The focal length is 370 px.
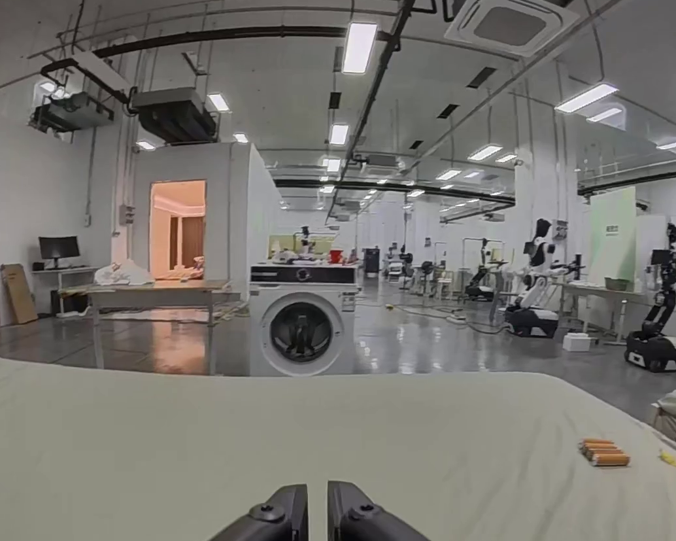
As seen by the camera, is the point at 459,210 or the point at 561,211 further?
the point at 459,210

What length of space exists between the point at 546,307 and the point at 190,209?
21.780 feet

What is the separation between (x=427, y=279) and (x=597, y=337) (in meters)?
4.121

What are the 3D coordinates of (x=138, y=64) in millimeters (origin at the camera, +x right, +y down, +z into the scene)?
(-3457, -3816, 5442)

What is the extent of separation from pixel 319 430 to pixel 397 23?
4.528 meters

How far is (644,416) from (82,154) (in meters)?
8.480

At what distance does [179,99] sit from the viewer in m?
5.172

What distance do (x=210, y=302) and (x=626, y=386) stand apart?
3.294 metres

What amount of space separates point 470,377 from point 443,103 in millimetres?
9334

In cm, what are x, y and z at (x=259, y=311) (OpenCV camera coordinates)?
(-43.3, 22.2, 200.3)

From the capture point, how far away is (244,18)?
5491 mm

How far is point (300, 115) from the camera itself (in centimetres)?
887.5

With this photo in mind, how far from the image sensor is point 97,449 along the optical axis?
492 millimetres

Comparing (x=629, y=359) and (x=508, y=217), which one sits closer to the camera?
(x=629, y=359)

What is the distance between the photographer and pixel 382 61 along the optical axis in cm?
464.5

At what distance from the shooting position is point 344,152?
8717 millimetres

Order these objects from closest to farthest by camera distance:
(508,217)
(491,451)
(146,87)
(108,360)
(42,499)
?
(42,499), (491,451), (108,360), (146,87), (508,217)

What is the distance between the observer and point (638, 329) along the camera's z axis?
12.921ft

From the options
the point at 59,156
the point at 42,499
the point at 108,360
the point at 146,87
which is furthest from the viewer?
the point at 146,87

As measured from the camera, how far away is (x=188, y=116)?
5486 mm

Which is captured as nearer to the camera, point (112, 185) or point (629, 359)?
point (629, 359)

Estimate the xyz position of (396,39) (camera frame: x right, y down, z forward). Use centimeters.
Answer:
(73.0, -288.1, 407.0)

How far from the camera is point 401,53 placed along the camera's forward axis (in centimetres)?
681.9
